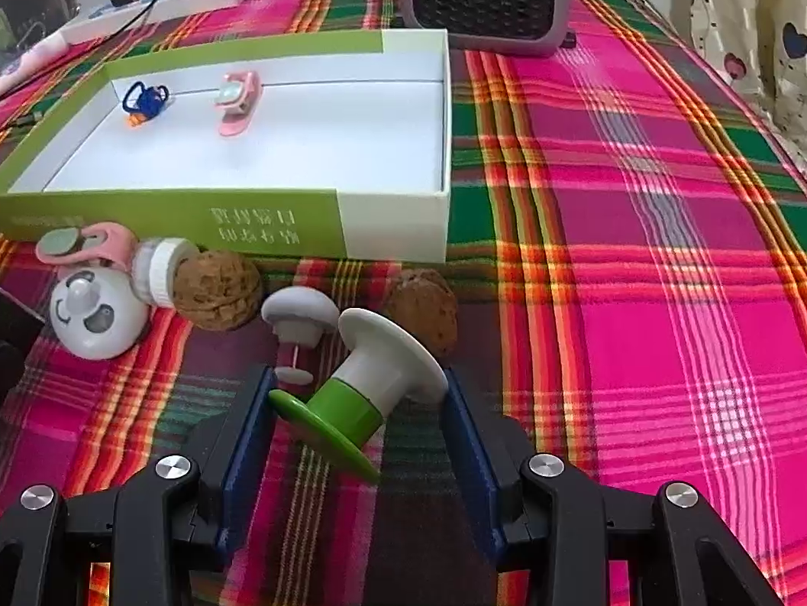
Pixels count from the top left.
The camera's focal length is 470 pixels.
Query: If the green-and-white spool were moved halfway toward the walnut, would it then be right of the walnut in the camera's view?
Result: Yes.
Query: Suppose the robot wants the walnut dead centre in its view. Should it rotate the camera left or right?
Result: Left.
